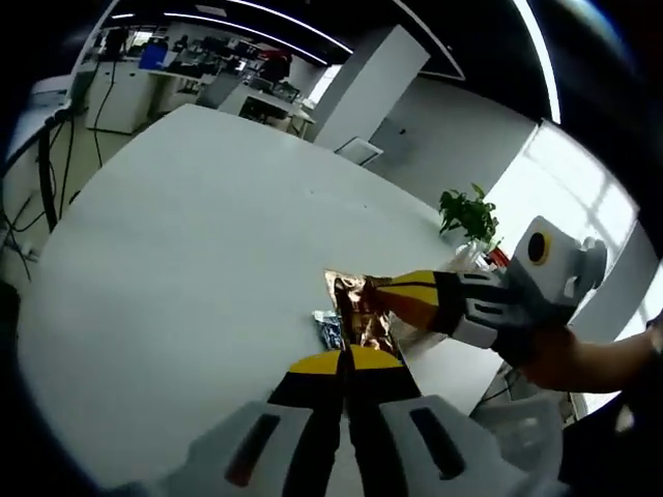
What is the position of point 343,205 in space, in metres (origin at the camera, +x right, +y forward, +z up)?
(0.021, 0.589, 0.114)

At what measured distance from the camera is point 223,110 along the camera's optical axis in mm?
1564

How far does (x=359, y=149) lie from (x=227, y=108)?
142.2cm

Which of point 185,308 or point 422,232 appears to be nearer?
point 185,308

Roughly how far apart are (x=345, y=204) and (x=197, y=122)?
56.1cm

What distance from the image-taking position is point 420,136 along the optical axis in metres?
2.825

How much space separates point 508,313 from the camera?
0.117m

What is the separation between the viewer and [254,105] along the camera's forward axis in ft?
8.589

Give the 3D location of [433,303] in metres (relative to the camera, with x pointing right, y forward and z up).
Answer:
(0.065, 0.131, -0.038)

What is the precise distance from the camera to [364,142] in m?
1.161

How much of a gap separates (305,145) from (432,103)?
304.9 cm

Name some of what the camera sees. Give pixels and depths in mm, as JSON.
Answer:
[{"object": "white tabletop", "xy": [186, 259], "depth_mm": 214}, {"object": "small silvery-blue sachet", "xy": [328, 329], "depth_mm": 253}]

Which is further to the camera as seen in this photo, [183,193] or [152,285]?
[183,193]

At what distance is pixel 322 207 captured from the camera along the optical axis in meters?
0.509

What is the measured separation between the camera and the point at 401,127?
309.6cm

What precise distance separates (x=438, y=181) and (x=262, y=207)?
279.5 centimetres

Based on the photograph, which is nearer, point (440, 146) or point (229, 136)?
point (229, 136)

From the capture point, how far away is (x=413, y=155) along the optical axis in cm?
290.7
